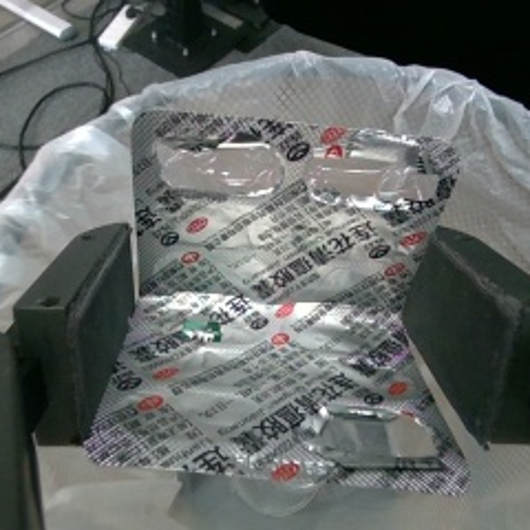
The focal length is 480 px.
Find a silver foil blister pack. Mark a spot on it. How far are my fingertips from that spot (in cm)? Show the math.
Where the fingertips would meet: at (283, 273), depth ≈ 11.2 cm
Silver foil blister pack: at (288, 210), depth ≈ 10.5 cm
Forward = object depth - fingertip depth = 10.5 - 11.2 = -0.7 cm
Right of the fingertips ≈ 0.1 cm
Down from the fingertips ≈ -1.4 cm
Total distance = sqrt(forward^2 + right^2 + down^2) = sqrt((-0.7)^2 + 0.1^2 + (-1.4)^2) = 1.6 cm
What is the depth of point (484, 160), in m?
0.197
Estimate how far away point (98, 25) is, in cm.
164.6
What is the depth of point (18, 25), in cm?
164.5
